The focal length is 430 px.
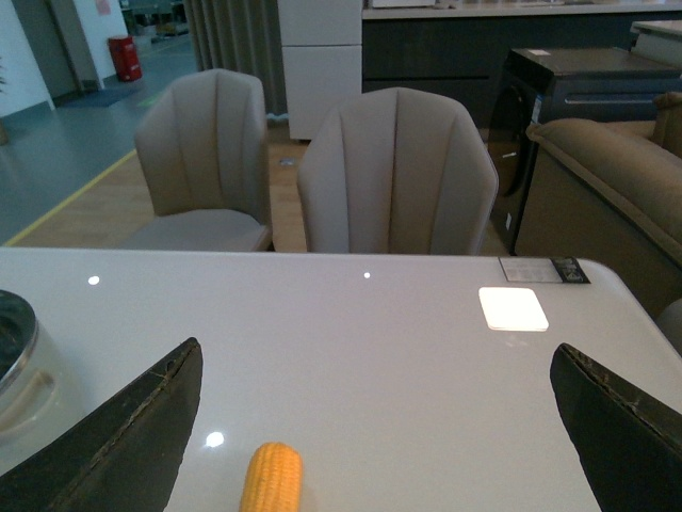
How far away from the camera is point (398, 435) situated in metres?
0.477

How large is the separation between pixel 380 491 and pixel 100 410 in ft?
1.332

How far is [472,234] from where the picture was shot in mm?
1013

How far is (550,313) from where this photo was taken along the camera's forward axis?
0.661m

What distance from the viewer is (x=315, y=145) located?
99.5cm

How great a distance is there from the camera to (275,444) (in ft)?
1.330

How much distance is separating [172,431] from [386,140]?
993 mm

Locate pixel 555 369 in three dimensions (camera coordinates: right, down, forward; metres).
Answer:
(0.051, 0.026, 0.099)

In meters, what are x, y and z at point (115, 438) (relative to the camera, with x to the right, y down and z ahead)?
(-0.037, 0.029, 0.068)

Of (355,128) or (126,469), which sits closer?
(126,469)

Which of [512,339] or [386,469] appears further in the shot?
[512,339]

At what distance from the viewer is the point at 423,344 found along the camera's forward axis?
607 mm

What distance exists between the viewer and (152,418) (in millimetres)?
77

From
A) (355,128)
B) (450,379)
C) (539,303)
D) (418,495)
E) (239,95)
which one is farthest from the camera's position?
(239,95)

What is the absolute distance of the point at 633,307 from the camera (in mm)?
670

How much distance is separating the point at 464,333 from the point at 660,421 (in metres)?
0.573

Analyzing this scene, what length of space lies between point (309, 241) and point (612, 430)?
98.0 cm

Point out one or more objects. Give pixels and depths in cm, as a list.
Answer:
- corn (273, 478): 37.2 cm
